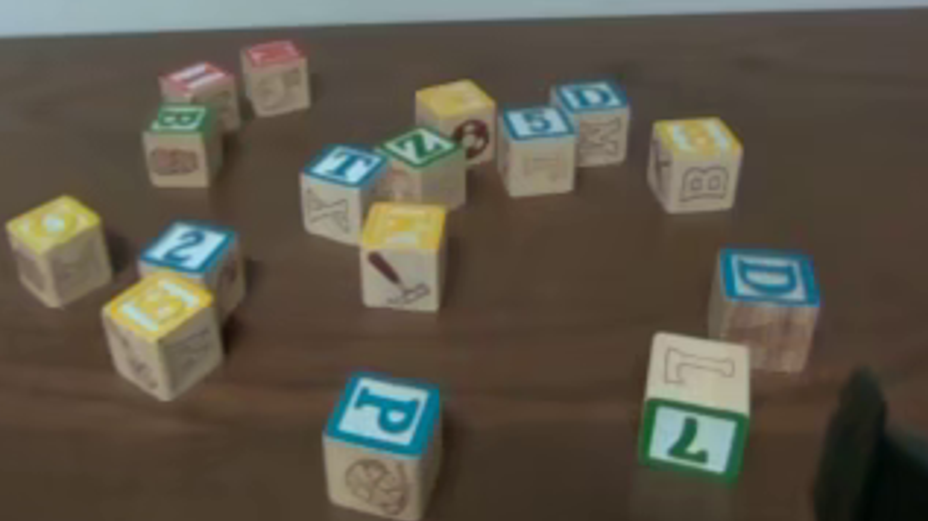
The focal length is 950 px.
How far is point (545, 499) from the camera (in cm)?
29.2
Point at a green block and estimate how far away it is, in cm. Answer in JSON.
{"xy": [692, 437], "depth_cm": 28.9}
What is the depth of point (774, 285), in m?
0.32
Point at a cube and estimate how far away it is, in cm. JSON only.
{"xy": [382, 443], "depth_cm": 27.6}
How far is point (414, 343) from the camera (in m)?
0.36
